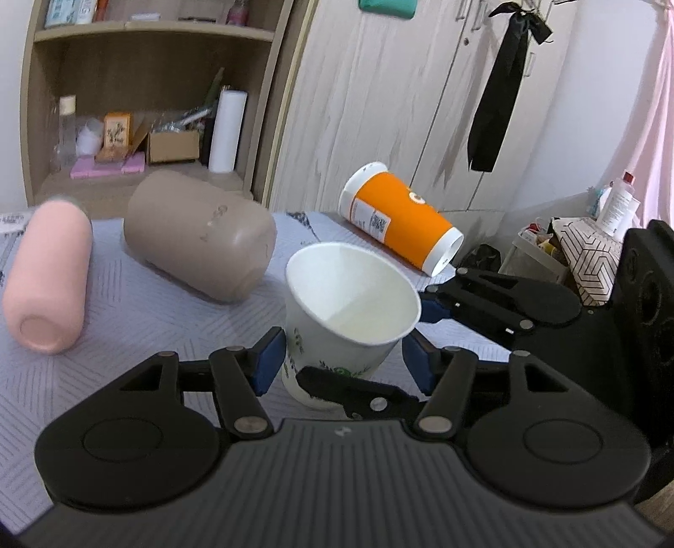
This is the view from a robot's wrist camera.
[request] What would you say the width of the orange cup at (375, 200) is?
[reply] 6.8 centimetres.
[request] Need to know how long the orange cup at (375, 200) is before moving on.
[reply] 15.4 centimetres.
